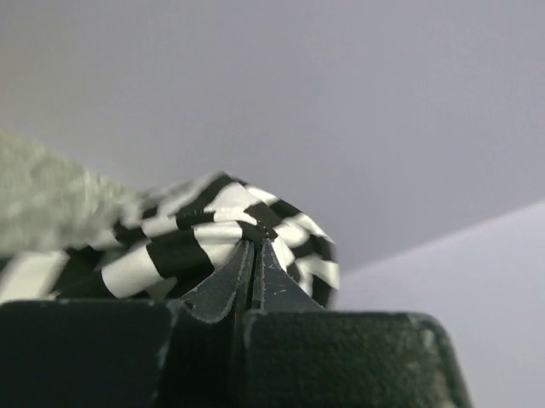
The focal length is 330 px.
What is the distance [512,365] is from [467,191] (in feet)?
1.131

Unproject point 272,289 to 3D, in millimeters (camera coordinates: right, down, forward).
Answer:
(0, 22, 89)

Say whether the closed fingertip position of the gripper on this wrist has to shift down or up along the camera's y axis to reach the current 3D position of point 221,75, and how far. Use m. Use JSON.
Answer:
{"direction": "up", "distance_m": 0.193}

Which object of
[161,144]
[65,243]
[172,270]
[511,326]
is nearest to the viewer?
[172,270]

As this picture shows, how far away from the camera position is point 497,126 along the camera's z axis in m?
0.537

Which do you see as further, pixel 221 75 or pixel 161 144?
pixel 161 144

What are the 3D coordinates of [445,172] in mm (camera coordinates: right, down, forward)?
(330, -63, 626)

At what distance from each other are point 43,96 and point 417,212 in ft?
2.335

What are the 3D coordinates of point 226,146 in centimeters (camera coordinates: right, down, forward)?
(-7.3, -9.8, 54.8)

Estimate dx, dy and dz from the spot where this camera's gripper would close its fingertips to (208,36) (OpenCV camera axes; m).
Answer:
(-0.071, -0.224, 0.253)

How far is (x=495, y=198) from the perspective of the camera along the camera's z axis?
703 millimetres

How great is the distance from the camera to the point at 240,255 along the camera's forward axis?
120 millimetres

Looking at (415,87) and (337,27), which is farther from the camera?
(415,87)

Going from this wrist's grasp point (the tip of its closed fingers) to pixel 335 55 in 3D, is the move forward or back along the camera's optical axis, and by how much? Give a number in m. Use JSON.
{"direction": "forward", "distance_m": 0.278}

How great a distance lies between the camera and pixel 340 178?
2.053 feet

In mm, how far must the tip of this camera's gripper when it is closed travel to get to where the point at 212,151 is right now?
430

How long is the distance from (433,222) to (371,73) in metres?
0.452

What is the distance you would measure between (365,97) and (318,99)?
0.068 m

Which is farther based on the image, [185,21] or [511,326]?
[511,326]

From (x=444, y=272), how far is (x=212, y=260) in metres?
0.796

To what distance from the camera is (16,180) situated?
18.41 inches

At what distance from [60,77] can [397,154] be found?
1.721 feet

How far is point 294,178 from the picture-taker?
618 mm

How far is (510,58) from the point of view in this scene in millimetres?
442

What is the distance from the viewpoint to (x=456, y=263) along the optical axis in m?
0.777

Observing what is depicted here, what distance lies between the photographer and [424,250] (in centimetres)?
84.6

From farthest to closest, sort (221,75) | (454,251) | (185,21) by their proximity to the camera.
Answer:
(454,251)
(221,75)
(185,21)
